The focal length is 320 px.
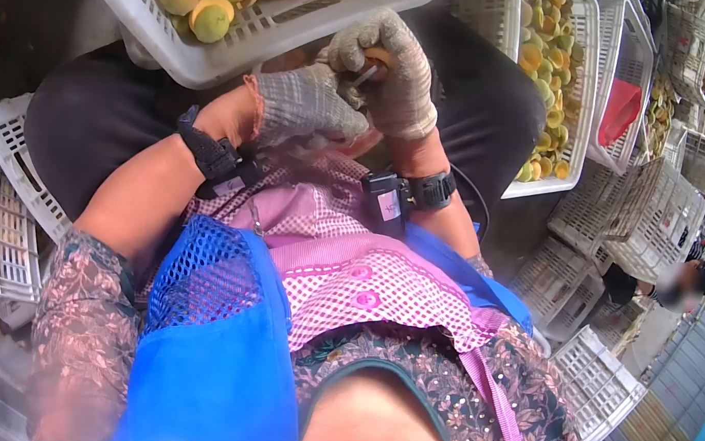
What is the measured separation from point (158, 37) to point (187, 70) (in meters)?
0.05

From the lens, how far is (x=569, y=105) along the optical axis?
652 millimetres

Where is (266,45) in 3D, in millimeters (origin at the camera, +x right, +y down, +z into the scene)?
(-96, -198, 310)

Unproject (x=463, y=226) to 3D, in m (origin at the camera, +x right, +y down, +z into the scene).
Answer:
(0.122, 0.009, 0.333)

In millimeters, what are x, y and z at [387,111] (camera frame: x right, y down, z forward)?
(34, -99, 280)

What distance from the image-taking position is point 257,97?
22.8 centimetres

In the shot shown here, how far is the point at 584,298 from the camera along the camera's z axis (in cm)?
114.4

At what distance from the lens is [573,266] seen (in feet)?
3.55

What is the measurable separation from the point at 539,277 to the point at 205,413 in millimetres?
1407

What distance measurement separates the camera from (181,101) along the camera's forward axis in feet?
0.94

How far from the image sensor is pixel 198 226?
0.23 meters

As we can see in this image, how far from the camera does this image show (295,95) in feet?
0.80

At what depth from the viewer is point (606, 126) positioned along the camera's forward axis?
2.140 feet

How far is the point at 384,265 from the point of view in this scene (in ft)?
0.72
